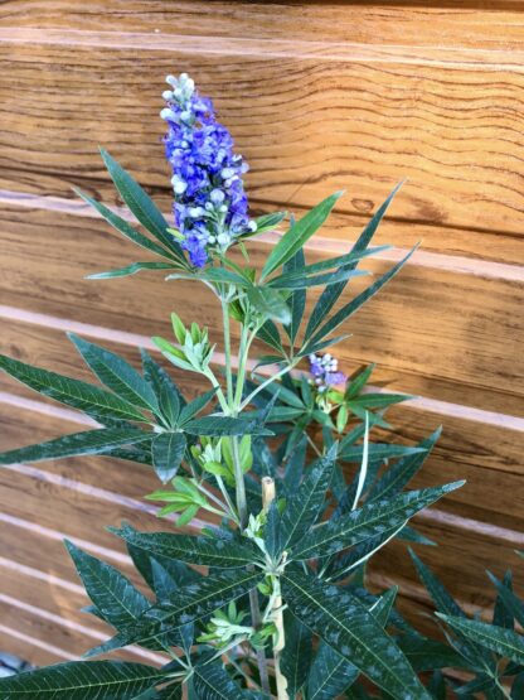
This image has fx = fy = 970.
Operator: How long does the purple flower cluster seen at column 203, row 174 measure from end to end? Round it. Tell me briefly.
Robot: I'd say 0.09 m.
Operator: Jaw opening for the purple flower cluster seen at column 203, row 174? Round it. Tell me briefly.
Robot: About 0.04 m, judging by the image.
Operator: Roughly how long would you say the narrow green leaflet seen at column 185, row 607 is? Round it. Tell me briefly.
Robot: close to 0.09 m
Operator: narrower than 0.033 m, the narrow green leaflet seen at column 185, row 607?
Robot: yes
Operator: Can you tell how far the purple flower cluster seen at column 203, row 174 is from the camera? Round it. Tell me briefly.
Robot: Roughly 0.47 m.
